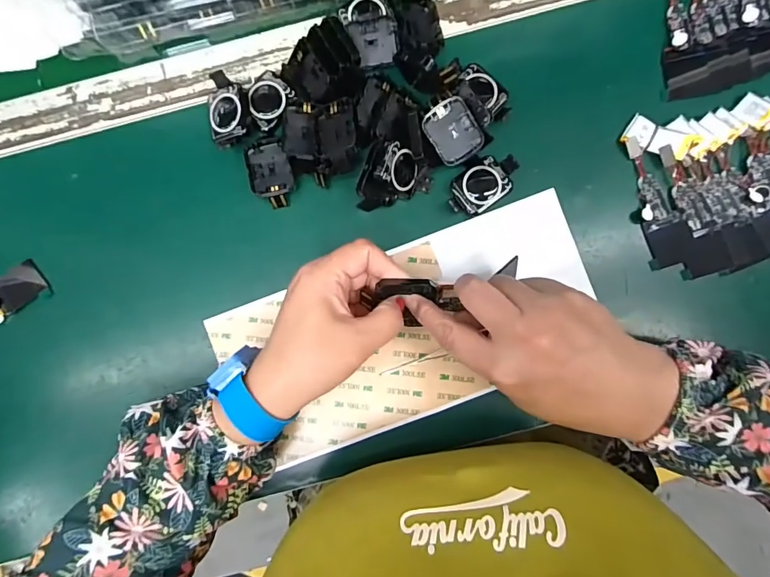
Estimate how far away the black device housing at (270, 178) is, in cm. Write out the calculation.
Endpoints: (265, 140), (280, 208)
Real size ≈ 5.1 cm
Size in pixels = √((280 - 265)² + (208 - 140)²) = 70 px
Focal length ≈ 420 px
Depth = focal length · real size / size in pixels = 420 · 5.1 / 70 = 30.6 cm
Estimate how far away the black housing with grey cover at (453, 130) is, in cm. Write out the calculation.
Endpoints: (437, 104), (470, 157)
Real size ≈ 4.5 cm
Size in pixels = √((470 - 437)² + (157 - 104)²) = 62 px
Depth = focal length · real size / size in pixels = 420 · 4.5 / 62 = 30.5 cm
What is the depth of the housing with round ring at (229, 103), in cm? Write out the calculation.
Endpoints: (221, 69), (232, 145)
Real size ≈ 5.7 cm
Size in pixels = √((232 - 221)² + (145 - 69)²) = 77 px
Depth = focal length · real size / size in pixels = 420 · 5.7 / 77 = 31.1 cm
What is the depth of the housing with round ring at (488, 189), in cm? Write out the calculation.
Endpoints: (450, 206), (515, 158)
Real size ≈ 5.9 cm
Size in pixels = √((515 - 450)² + (206 - 158)²) = 81 px
Depth = focal length · real size / size in pixels = 420 · 5.9 / 81 = 30.6 cm
